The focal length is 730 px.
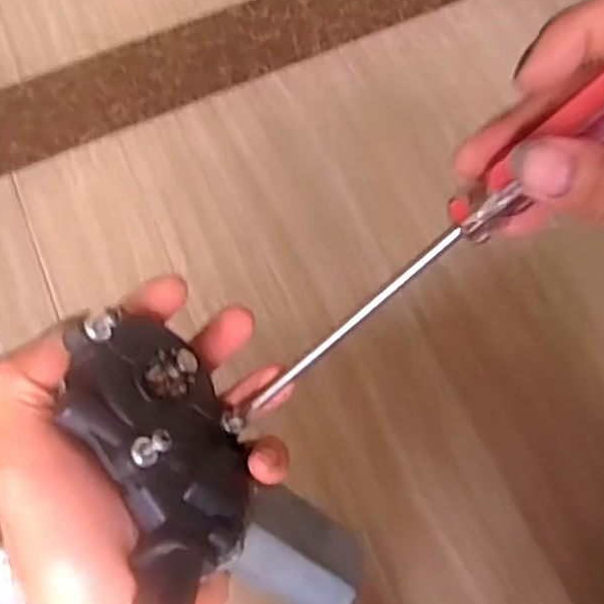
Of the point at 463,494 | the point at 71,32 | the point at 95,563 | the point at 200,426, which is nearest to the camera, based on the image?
the point at 95,563

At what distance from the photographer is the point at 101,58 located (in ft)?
3.41

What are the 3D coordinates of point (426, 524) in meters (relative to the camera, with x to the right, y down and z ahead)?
(0.131, 0.229, 0.750)

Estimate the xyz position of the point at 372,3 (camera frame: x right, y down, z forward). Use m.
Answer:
(0.103, -0.432, 1.026)

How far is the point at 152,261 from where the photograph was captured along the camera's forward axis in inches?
35.09

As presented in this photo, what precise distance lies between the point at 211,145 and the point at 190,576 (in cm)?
76.4

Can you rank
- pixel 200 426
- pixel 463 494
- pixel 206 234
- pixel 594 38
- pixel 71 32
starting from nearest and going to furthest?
pixel 594 38, pixel 200 426, pixel 463 494, pixel 206 234, pixel 71 32

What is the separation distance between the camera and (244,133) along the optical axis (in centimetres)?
95.4

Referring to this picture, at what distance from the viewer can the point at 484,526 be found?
2.434 ft

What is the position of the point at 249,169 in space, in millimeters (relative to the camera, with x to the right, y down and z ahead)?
(-63, -169, 925)

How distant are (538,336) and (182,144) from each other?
1.668ft

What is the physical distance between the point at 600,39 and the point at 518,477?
0.62 meters

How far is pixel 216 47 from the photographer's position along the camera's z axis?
1.02 meters

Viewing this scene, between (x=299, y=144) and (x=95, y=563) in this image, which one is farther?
(x=299, y=144)

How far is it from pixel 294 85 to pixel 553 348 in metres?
0.49

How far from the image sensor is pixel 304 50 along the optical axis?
1016mm

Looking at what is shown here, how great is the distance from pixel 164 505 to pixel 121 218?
0.70m

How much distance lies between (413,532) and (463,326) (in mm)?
230

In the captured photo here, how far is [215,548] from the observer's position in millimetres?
258

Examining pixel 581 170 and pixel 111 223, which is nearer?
pixel 581 170

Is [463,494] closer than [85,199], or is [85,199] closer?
[463,494]

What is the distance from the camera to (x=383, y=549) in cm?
74.0

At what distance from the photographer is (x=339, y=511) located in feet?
2.50
